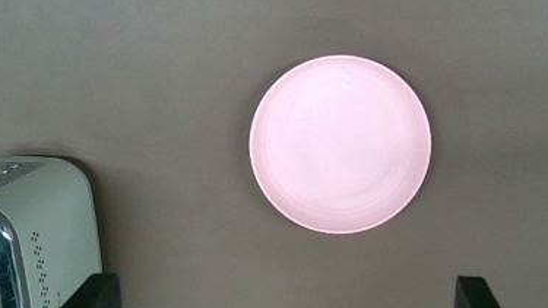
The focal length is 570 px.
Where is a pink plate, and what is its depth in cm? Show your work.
Position in the image: (339, 133)
Opposite edges: (250, 144), (430, 144)
Size in pixels = 430 - 250 = 180 px
True size: about 20.1 cm
Depth = focal length * true size / size in pixels = 570 * 20.1 / 180 = 63.6 cm
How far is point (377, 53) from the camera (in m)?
0.638
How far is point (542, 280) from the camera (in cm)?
67.2
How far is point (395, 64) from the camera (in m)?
0.640
